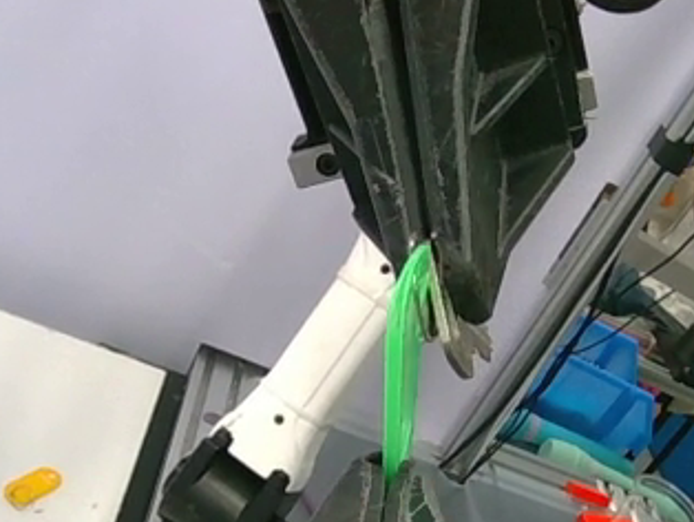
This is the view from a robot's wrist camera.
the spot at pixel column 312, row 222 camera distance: 32 in
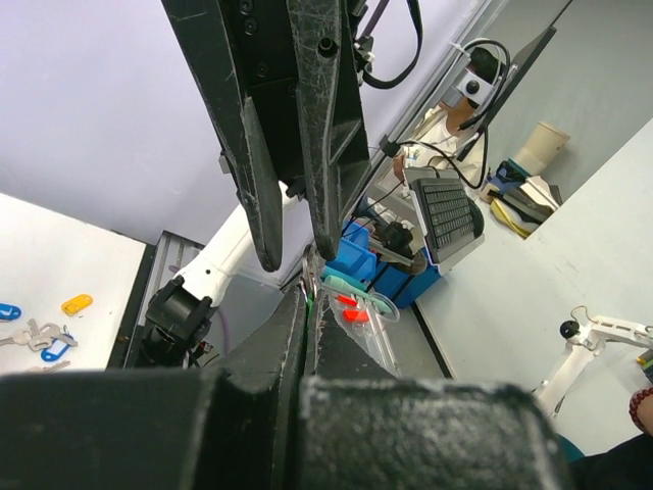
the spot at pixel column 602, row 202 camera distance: 82 in
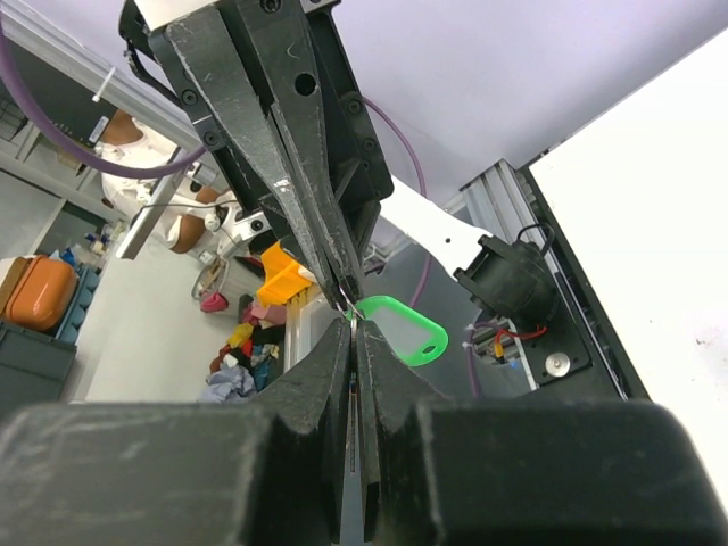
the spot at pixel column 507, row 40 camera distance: 24 in
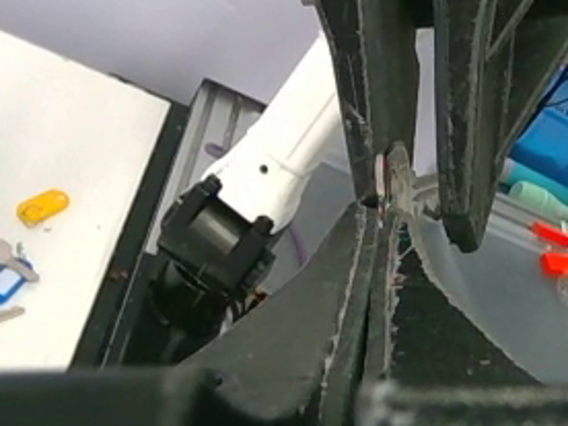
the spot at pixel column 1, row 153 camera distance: 29 in
